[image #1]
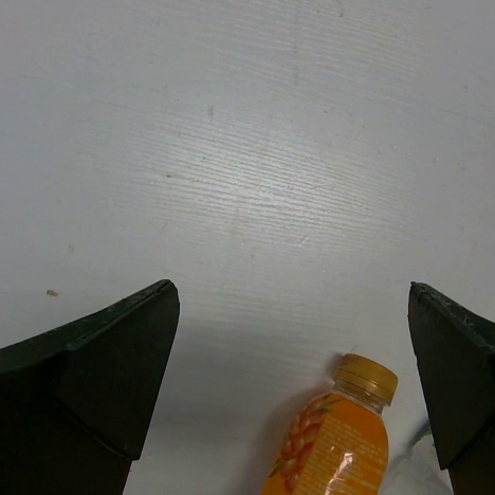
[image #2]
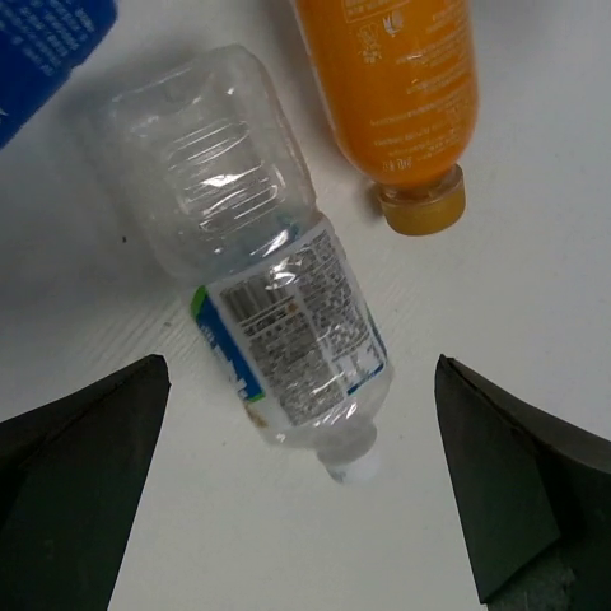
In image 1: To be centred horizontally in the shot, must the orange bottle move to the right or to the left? Left
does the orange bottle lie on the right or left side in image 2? Right
